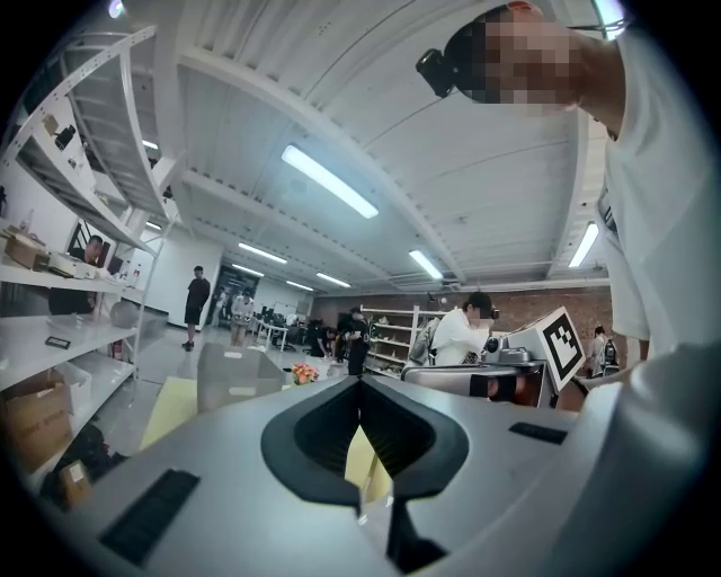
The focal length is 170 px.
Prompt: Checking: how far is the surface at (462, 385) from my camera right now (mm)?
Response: 130

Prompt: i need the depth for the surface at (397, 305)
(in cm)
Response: 512.9

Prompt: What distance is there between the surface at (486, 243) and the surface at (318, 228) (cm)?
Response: 318.7

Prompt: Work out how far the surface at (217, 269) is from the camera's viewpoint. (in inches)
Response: 189.7

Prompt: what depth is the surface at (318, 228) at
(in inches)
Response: 129.0

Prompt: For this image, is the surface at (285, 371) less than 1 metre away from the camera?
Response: nope

